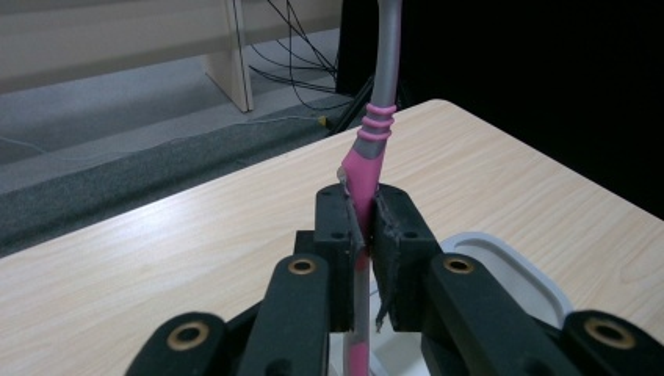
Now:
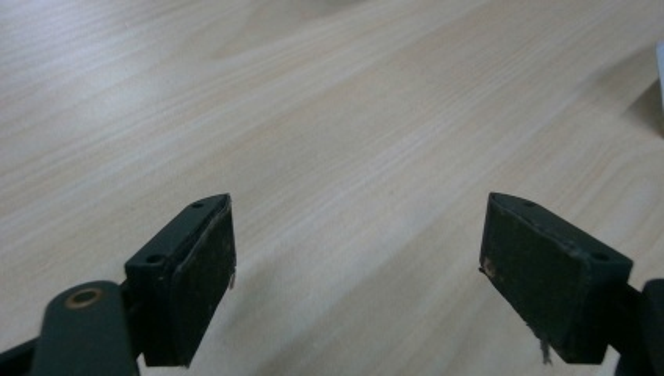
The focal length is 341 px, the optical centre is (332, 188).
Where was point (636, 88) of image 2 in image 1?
out of view
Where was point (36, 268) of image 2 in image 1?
out of view
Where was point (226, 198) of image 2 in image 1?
on the gripper
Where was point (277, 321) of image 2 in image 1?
out of view
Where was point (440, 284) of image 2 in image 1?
out of view
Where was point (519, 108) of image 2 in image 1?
out of view
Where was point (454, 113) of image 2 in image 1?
out of view
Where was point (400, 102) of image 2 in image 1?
out of view
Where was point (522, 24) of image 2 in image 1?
out of view
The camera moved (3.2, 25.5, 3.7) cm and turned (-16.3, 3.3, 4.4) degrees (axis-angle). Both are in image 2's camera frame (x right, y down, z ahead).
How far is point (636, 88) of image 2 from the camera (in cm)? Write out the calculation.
Same point in image 1: out of view, so can't triangulate
Estimated depth ≈ 18.1 cm
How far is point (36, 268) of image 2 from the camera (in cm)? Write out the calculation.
Same point in image 1: out of view, so can't triangulate
Estimated depth ≈ 11.5 cm
